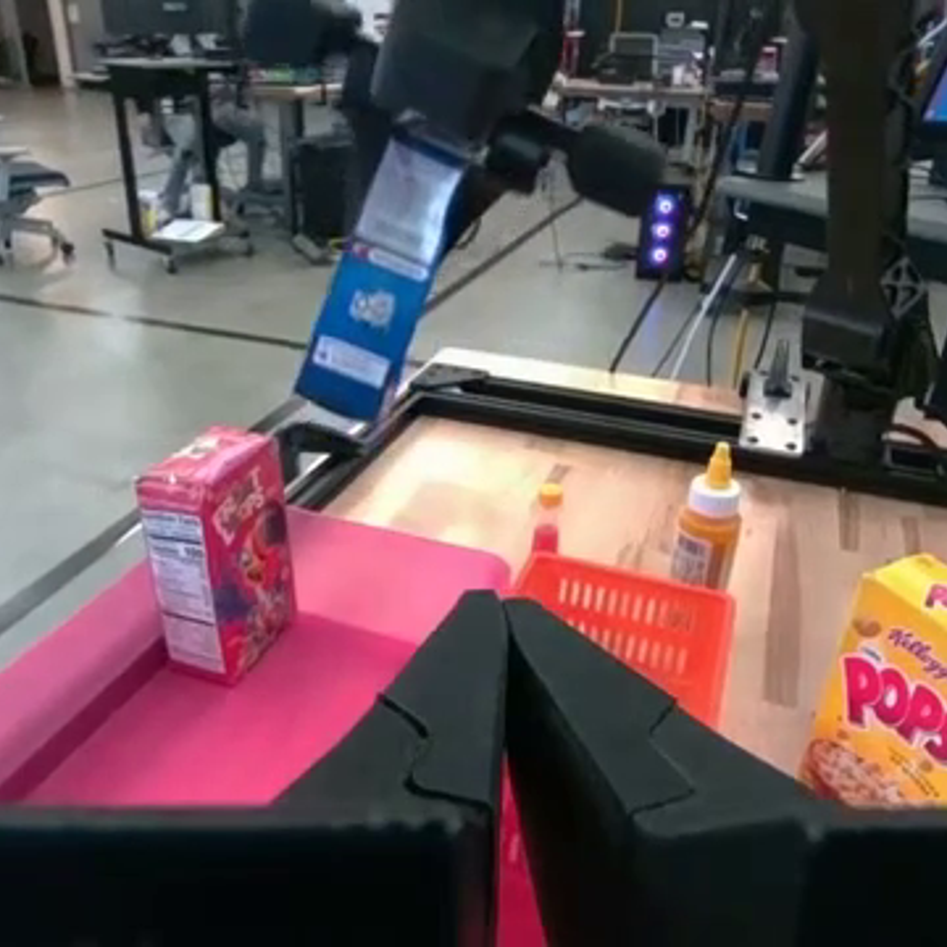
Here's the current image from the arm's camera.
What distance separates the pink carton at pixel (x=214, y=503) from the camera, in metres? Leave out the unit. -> 0.415
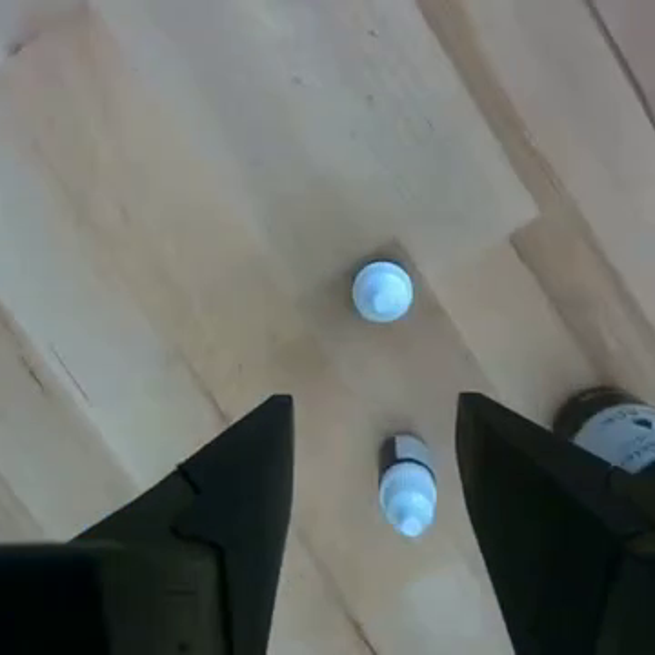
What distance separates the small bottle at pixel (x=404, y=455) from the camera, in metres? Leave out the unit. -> 0.201
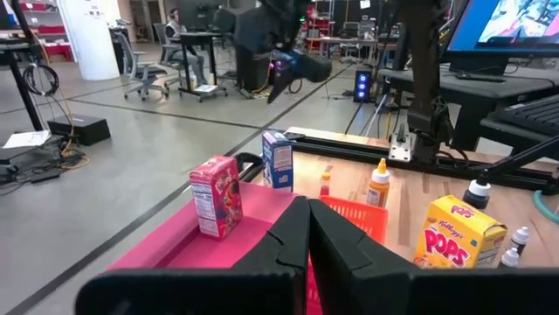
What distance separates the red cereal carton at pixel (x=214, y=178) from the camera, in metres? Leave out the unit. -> 0.416
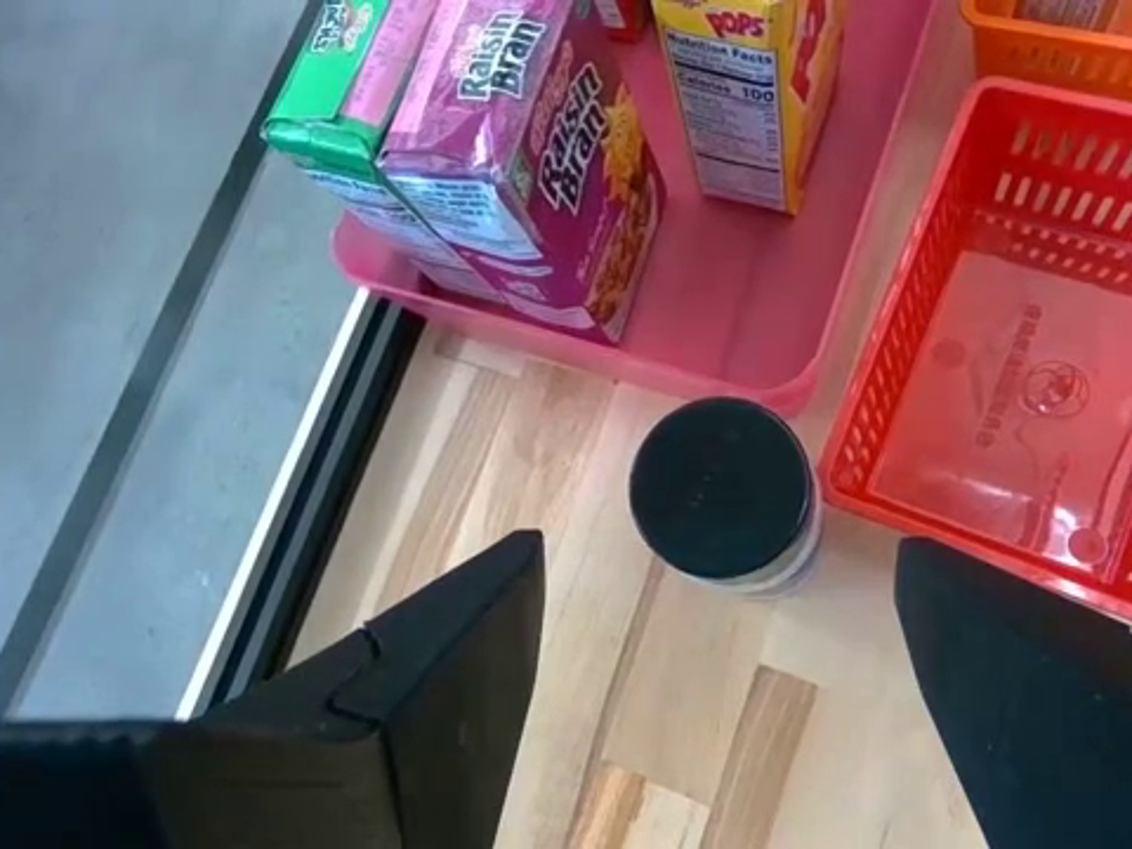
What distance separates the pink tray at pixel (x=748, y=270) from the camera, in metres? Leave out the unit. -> 0.315
